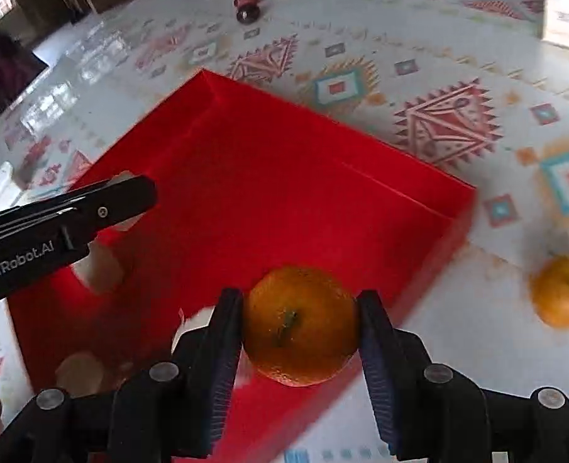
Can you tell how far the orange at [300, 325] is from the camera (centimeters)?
About 10.3 cm from the camera.
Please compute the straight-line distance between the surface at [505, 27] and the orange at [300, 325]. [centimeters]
31.4 cm
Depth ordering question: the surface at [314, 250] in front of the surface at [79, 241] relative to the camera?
No.
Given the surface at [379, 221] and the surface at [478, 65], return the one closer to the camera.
the surface at [379, 221]
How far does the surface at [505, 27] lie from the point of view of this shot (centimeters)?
Looks like 25.9 cm.
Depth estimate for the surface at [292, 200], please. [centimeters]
22.6 cm from the camera.
